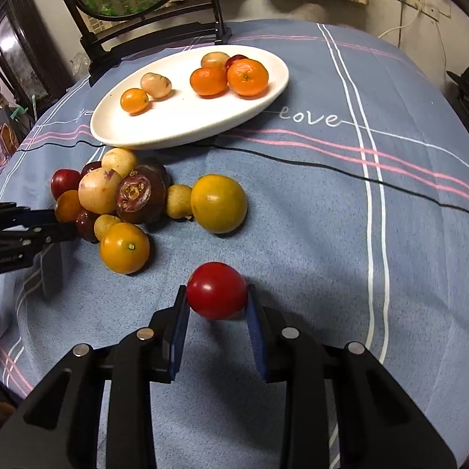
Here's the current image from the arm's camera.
Treating the picture as a map oriented with north at the top, which is further south: the red tomato-like fruit located at (216, 287) or the tan round fruit located at (178, 204)? Answer: the red tomato-like fruit
If the two were slid sideways, each keeping its distance from the camera, until they overlapped in the picture, which of the red tomato-like fruit located at (216, 287) or the small orange fruit located at (248, 77) would be on top? Answer: the red tomato-like fruit
A robot must reject the incorrect claim about distance to the camera. Which does it reject: the tan round fruit located at (178, 204) is nearer or the red tomato-like fruit located at (216, 287) is nearer? Answer: the tan round fruit is nearer
Cropping slivers off the image's lower edge, which object is lost sooner, the tan round fruit located at (178, 204) or the small orange fruit located at (248, 77)? Answer: the tan round fruit
